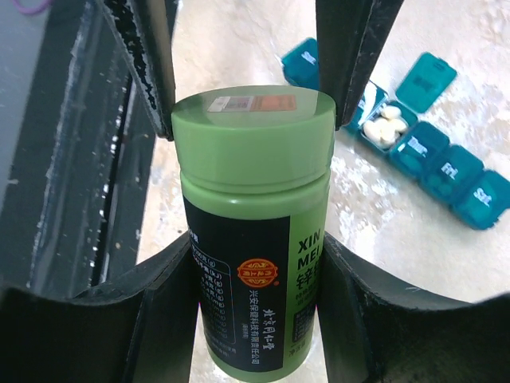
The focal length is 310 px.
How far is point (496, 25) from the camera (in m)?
0.262
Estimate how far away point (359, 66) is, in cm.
8.5
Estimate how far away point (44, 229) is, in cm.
29.9
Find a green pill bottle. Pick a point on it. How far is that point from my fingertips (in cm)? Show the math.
Where the fingertips would meet: at (258, 234), depth ≈ 14.9 cm
Green pill bottle: at (253, 145), depth ≈ 8.0 cm
Forward = object depth - fingertip depth = 8.0 - 14.9 = -6.9 cm
Right of the fingertips ≈ -0.1 cm
Down from the fingertips ≈ -3.1 cm
Total distance = sqrt(forward^2 + right^2 + down^2) = sqrt((-6.9)^2 + (-0.1)^2 + (-3.1)^2) = 7.6 cm
